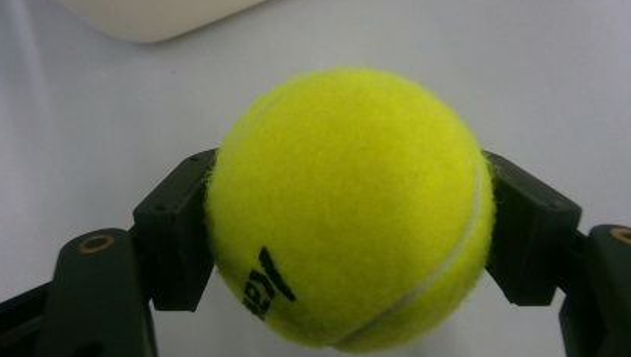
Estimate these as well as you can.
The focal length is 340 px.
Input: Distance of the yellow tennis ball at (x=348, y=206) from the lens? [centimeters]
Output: 6.4 cm
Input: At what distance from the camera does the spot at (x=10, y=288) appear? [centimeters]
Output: 14.8 cm
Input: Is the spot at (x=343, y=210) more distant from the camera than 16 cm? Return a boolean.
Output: False
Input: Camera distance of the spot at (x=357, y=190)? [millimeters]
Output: 64 mm
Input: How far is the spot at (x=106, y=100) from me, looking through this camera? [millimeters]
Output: 157 mm
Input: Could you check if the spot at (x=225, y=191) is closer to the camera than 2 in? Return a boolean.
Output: False
